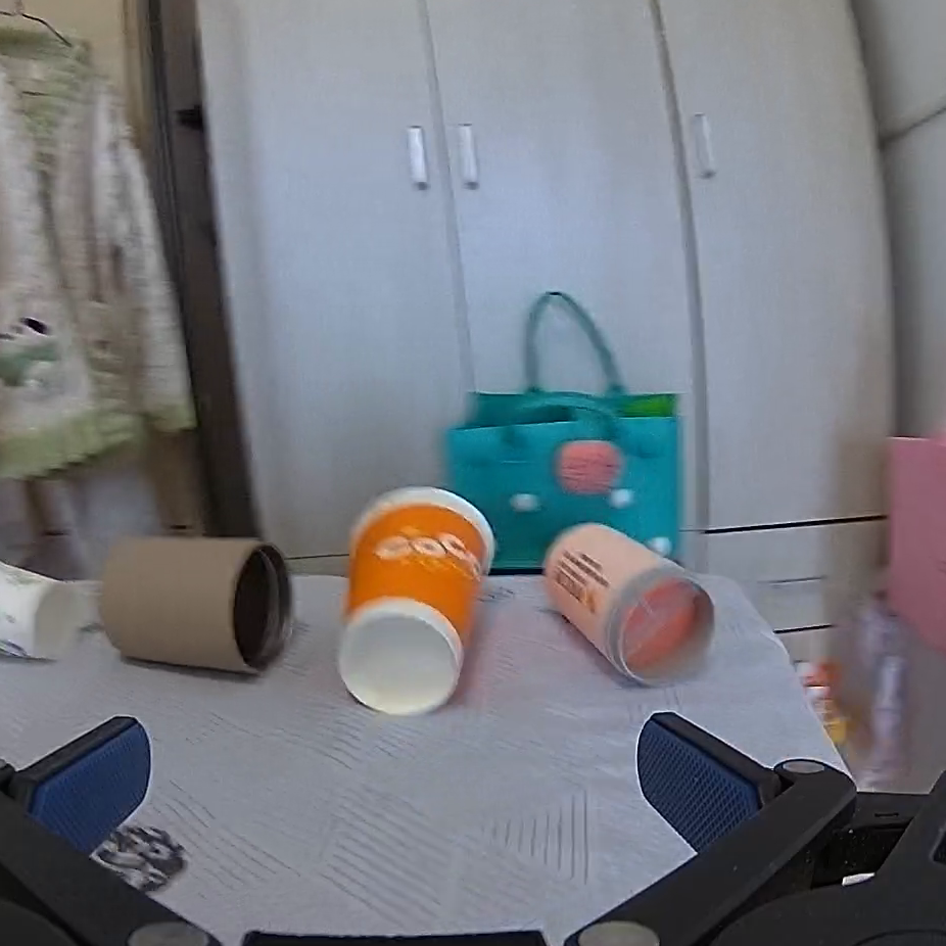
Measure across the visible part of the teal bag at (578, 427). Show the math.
Actual span ≈ 27.8 cm
Edges: (446, 440), (677, 419)
Apparent span = √((677 - 446)² + (440 - 419)²) = 232 px
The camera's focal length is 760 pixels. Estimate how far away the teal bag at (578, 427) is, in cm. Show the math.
Depth = focal length · actual span / apparent span = 760 · 27.8 / 232 = 91.1 cm
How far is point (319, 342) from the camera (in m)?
1.071
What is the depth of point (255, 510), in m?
1.163
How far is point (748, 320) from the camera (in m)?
0.982
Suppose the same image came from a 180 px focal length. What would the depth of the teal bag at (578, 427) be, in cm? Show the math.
Depth = focal length · actual span / apparent span = 180 · 27.8 / 232 = 21.6 cm
